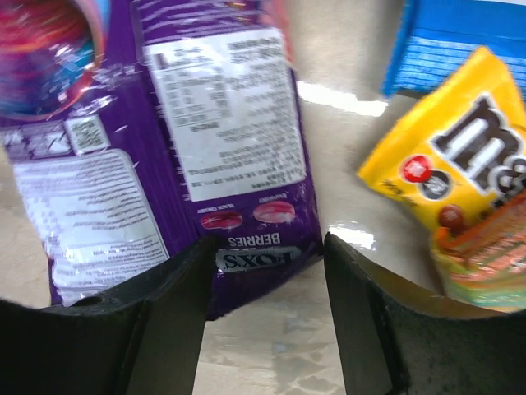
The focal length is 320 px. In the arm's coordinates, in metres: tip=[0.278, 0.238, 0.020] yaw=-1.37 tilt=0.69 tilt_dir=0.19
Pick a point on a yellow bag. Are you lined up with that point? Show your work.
Yellow bag: pixel (449, 160)
Where the gripper would land, going straight down: (266, 241)
Error right in the image ≈ 0.076 m
Error up in the image ≈ 0.039 m
Image right, in the arm's axes = (cos(yaw), sin(yaw)) = (cos(-1.37), sin(-1.37)) = (0.199, -0.980)
Image up, in the arm's axes = (-sin(yaw), cos(yaw)) = (0.980, 0.199)
Move = error right × image right + error up × image up = 0.076 × (0.199, -0.980) + 0.039 × (0.980, 0.199) = (0.053, -0.067) m
Target = tip + move = (0.278, 0.238) + (0.053, -0.067) = (0.331, 0.171) m
Distance to move = √(0.053² + (-0.067)²) = 0.085 m
Lined up (within 0.02 m)? 0.085 ≥ 0.02, so no
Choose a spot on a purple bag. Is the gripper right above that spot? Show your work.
Purple bag: pixel (216, 57)
Where the gripper would land, going straight down: (266, 241)
Error right in the image ≈ -0.017 m
Error up in the image ≈ 0.075 m
Image right, in the arm's axes = (cos(yaw), sin(yaw)) = (cos(-1.37), sin(-1.37)) = (0.199, -0.980)
Image up, in the arm's axes = (-sin(yaw), cos(yaw)) = (0.980, 0.199)
Move = error right × image right + error up × image up = -0.017 × (0.199, -0.980) + 0.075 × (0.980, 0.199) = (0.070, 0.032) m
Target = tip + move = (0.278, 0.238) + (0.070, 0.032) = (0.348, 0.270) m
Distance to move = √(0.070² + 0.032²) = 0.077 m
Lined up (within 0.02 m)? 0.077 ≥ 0.02, so no
